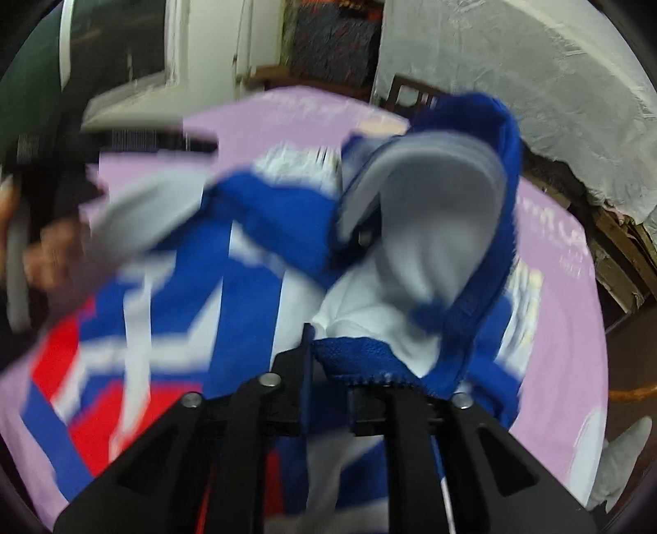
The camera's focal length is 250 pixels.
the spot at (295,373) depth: 0.08 m
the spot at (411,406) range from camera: 0.06 m
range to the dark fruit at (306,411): not found
